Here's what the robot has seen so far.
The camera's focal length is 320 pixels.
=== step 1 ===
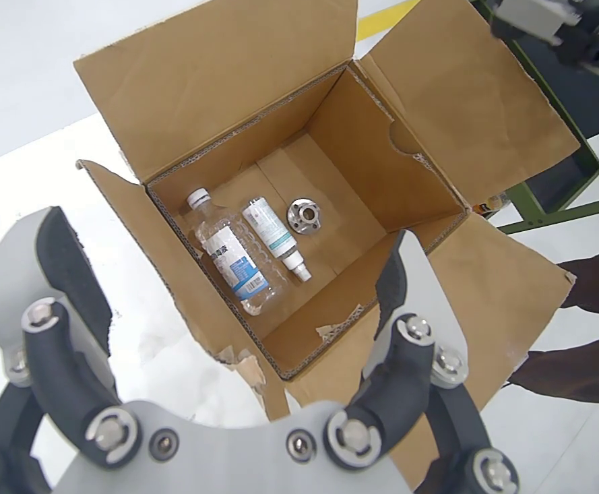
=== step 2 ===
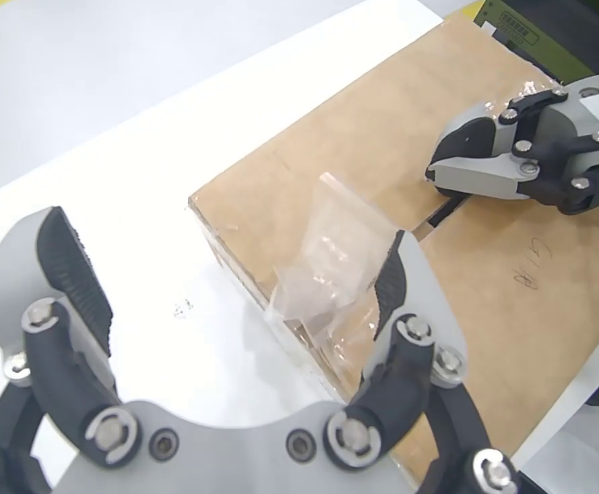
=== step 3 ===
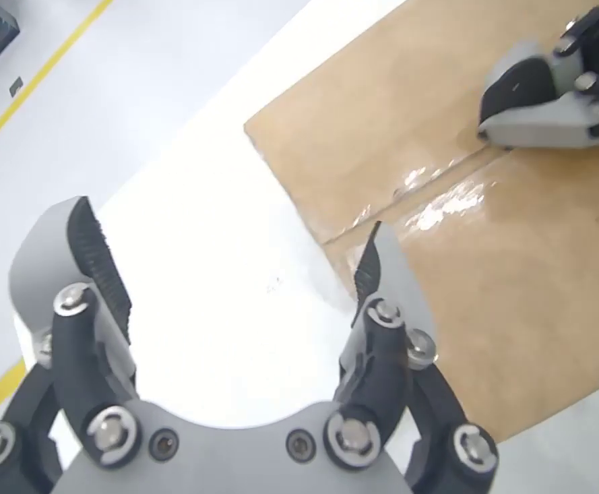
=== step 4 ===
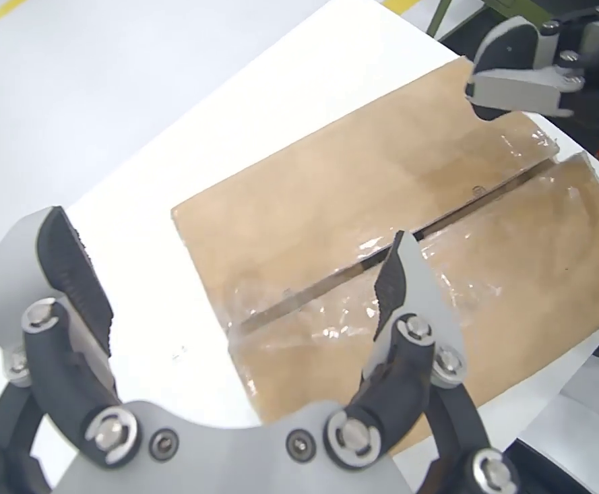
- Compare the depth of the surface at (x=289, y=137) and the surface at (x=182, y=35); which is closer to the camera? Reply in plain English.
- Of the surface at (x=289, y=137) and the surface at (x=182, y=35), nearest the camera position is the surface at (x=289, y=137).
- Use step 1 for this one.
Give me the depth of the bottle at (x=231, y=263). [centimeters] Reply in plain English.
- The image puts the bottle at (x=231, y=263) at a depth of 40.2 cm.
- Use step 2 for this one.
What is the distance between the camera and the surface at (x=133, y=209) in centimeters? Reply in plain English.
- The estimated depth of the surface at (x=133, y=209) from the camera is 37.4 cm.
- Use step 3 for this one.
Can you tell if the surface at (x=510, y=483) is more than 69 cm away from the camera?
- No.
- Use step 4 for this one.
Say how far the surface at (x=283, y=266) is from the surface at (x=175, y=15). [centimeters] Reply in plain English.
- In the real scene, the surface at (x=283, y=266) and the surface at (x=175, y=15) are separated by 151.6 cm, point to point.
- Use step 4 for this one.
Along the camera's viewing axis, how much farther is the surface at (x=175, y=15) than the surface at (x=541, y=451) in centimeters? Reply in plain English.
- The front-to-back separation from the surface at (x=541, y=451) back to the surface at (x=175, y=15) is 58.4 cm.
